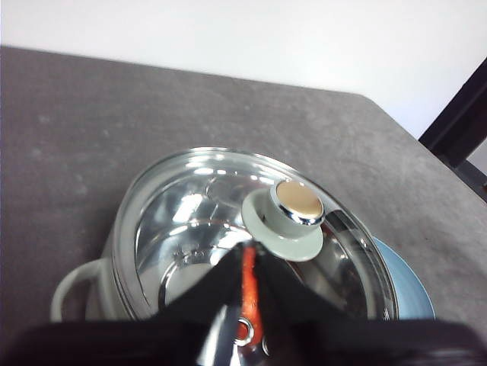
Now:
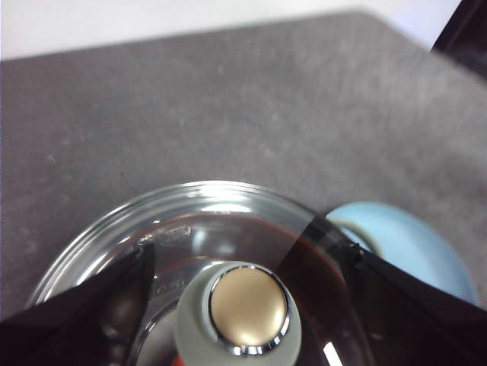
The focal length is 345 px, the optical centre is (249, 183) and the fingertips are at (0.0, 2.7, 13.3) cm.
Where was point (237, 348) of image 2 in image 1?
[293, 217]
